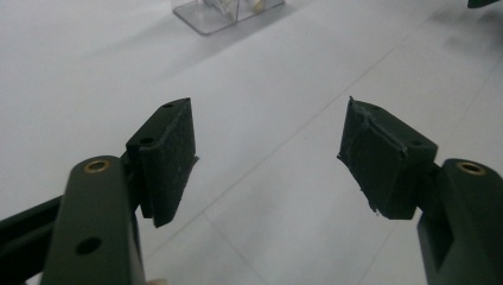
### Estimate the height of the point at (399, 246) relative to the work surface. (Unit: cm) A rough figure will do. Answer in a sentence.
It's 0cm up.

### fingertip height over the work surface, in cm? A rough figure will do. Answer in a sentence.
The tips are 7cm up.

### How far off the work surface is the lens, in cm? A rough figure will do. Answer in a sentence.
It's 16cm up.

